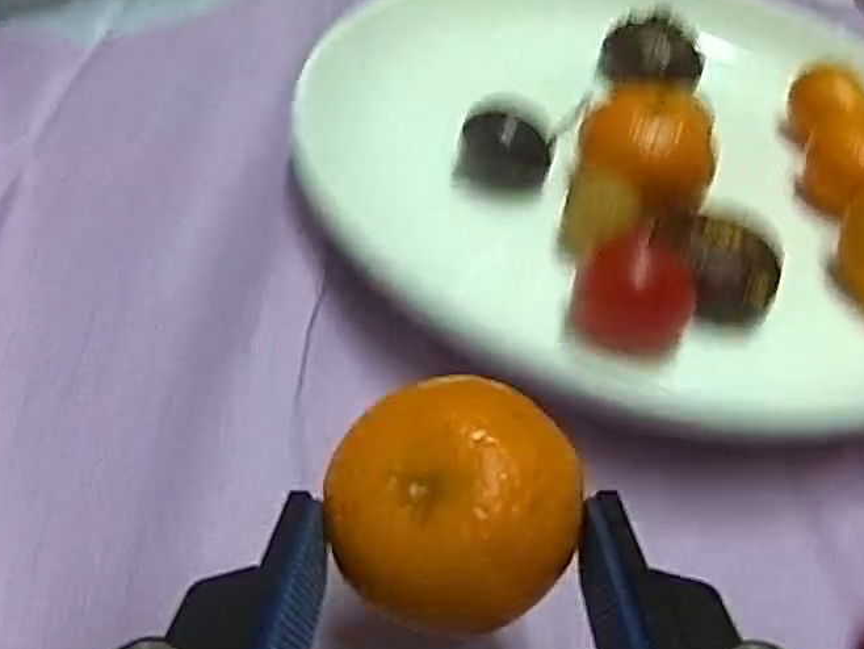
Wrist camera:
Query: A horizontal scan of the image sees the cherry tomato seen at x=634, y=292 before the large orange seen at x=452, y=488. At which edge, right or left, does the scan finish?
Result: left
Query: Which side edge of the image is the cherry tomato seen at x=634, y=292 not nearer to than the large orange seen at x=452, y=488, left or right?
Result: left
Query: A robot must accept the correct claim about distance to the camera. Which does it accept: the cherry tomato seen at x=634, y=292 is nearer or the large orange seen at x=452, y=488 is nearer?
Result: the large orange is nearer
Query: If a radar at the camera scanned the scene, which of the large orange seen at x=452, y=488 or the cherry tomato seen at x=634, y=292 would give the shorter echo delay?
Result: the large orange
